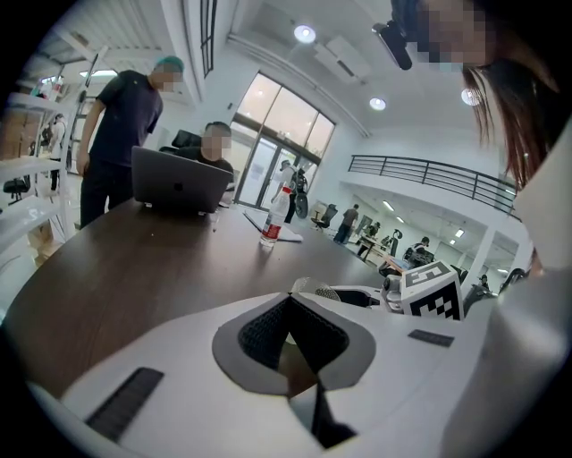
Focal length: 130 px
(1) Guess how far the spot at pixel column 322, row 223 is from the lens.
Solution: 4.26 m
(2) What's the distance from my viewpoint to the spot at pixel column 182, row 127?
Solution: 2.53 m
(3) If you measured straight from the spot at pixel column 340, row 151 to the spot at pixel column 358, row 186 with a ruler, what would you get?
Solution: 1.65 m
(4) camera to the spot at pixel column 279, row 207 distance pls
Solution: 0.46 m
(5) Compute the norm of the vector from the spot at pixel column 361, row 207 to the spot at pixel column 182, row 127.
Solution: 7.96 m
(6) How much distance lies between the spot at pixel column 279, row 207 and the spot at pixel column 322, row 223, point to point?
Solution: 3.96 m
(7) Find how much deeper the spot at pixel column 361, row 207 is than the spot at pixel column 354, row 168 in this image.
Solution: 1.43 m
